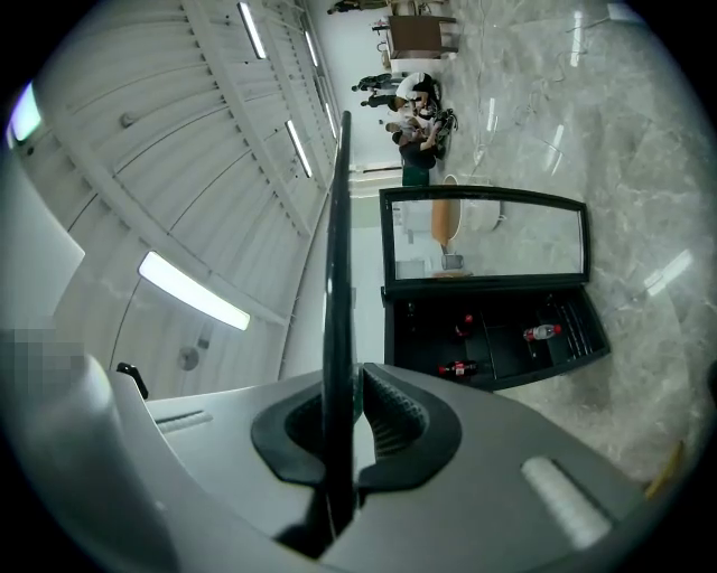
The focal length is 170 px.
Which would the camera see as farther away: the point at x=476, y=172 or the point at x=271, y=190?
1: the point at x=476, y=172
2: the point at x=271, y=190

2

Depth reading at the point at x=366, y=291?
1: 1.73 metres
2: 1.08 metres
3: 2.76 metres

3

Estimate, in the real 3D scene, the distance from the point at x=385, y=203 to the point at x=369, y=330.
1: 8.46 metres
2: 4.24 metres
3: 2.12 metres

3

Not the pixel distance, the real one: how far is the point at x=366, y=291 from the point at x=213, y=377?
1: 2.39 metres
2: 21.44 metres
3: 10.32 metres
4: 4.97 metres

1

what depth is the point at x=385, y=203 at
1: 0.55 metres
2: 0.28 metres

1

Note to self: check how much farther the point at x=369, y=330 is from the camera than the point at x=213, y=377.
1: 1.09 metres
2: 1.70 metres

1

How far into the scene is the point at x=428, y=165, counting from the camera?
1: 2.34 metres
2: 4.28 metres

1

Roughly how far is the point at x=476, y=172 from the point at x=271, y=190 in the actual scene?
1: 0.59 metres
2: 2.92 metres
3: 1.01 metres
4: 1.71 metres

2

